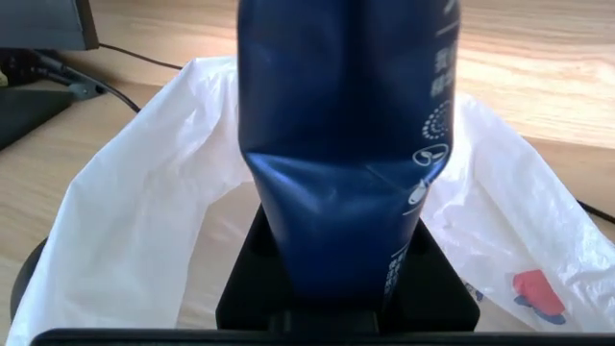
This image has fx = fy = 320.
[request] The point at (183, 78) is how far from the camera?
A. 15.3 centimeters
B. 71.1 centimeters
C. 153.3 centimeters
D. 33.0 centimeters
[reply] A.
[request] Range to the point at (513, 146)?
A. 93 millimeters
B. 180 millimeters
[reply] B.
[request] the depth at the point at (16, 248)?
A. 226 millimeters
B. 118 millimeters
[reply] A.
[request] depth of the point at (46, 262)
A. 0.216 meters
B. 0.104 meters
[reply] B.
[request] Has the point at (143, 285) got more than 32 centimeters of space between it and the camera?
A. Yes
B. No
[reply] B.
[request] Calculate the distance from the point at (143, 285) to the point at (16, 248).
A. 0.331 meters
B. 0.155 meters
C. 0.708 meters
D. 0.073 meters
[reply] B.
